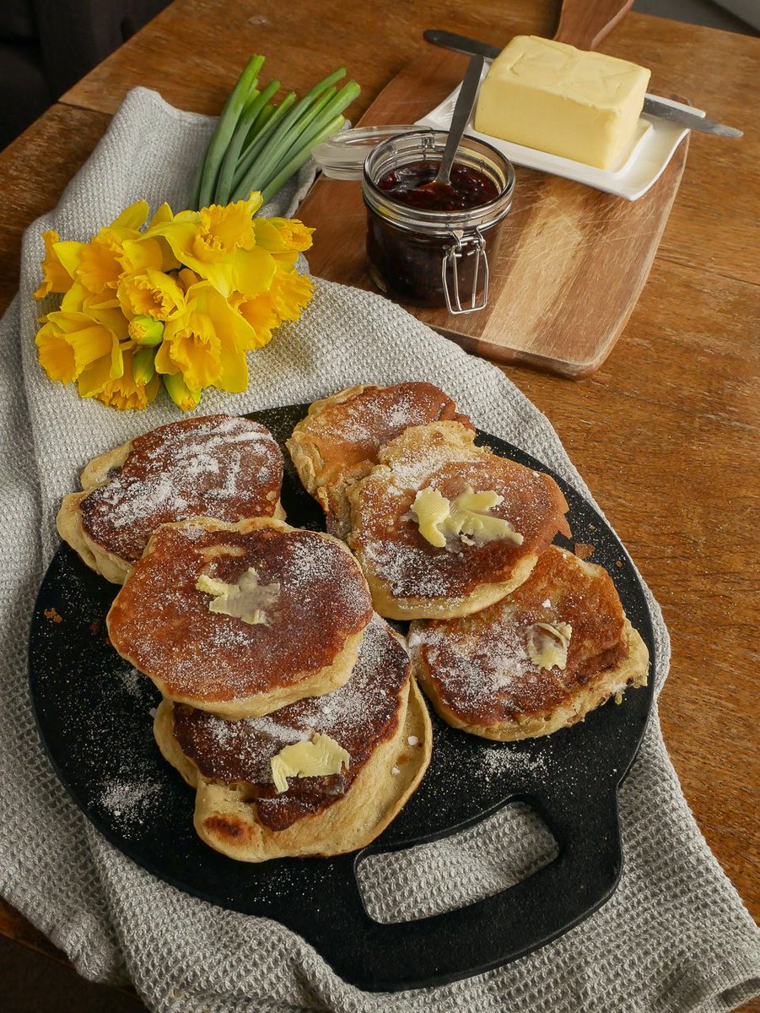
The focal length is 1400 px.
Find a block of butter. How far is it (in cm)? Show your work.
Location: (562, 100)
Endpoints: (481, 86), (638, 112)
Size in pixels = √((638 - 481)² + (112 - 86)²) = 159 px
Actual size ≈ 9.9 cm
Distance from the camera = focal length · actual size / size in pixels = 1400 · 9.9 / 159 = 87.2 cm
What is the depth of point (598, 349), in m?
0.786
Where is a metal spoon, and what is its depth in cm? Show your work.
Location: (460, 118)
Endpoints: (439, 182), (479, 56)
Size in pixels = √((479 - 439)² + (182 - 56)²) = 132 px
Actual size ≈ 7.7 cm
Distance from the camera = focal length · actual size / size in pixels = 1400 · 7.7 / 132 = 81.7 cm
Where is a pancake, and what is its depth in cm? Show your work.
Location: (308, 799)
Endpoints: (196, 804), (427, 716)
Size in pixels = √((427 - 196)² + (804 - 716)²) = 247 px
Actual size ≈ 10.6 cm
Distance from the camera = focal length · actual size / size in pixels = 1400 · 10.6 / 247 = 60.1 cm
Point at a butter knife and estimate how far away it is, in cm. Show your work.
Location: (649, 101)
Endpoints: (425, 31), (741, 135)
Size in pixels = √((741 - 425)² + (135 - 31)²) = 333 px
Actual size ≈ 21.4 cm
Distance from the camera = focal length · actual size / size in pixels = 1400 · 21.4 / 333 = 90.0 cm
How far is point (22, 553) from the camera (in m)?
0.690
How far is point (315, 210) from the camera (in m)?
0.872
